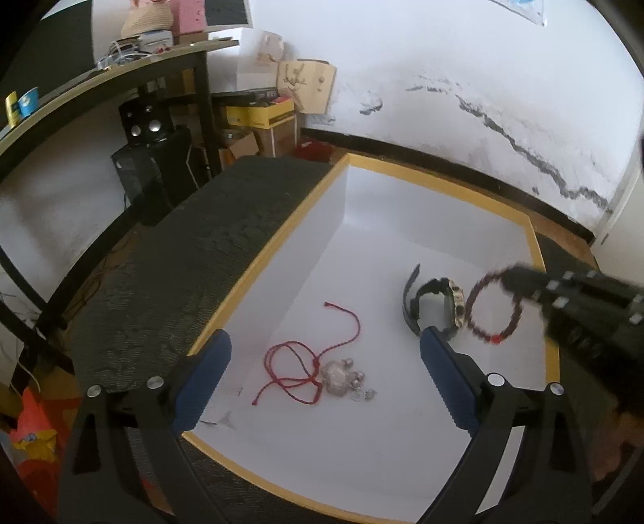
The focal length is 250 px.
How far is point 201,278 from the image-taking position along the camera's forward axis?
283mm

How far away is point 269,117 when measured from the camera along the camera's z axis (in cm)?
102.6

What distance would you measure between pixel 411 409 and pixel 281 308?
161 mm

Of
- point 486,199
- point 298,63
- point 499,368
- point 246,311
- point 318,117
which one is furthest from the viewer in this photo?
point 318,117

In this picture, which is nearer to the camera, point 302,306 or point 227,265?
point 302,306

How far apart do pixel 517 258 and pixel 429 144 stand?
1.385m

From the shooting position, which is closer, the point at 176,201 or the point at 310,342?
the point at 310,342

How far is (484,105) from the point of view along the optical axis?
39.06 inches

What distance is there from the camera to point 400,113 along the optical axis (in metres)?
1.258

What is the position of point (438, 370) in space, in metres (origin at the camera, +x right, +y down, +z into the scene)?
(0.048, 0.045, 0.088)

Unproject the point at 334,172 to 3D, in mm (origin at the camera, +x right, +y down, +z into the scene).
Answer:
(12, -95, 252)

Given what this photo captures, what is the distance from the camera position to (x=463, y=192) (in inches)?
9.58

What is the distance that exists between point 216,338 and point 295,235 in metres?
0.130

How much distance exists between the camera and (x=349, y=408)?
19.3 centimetres

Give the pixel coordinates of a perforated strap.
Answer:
(408, 296)

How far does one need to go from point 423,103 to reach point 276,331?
4.926 ft

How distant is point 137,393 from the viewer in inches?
2.18

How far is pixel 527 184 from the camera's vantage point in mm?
1174
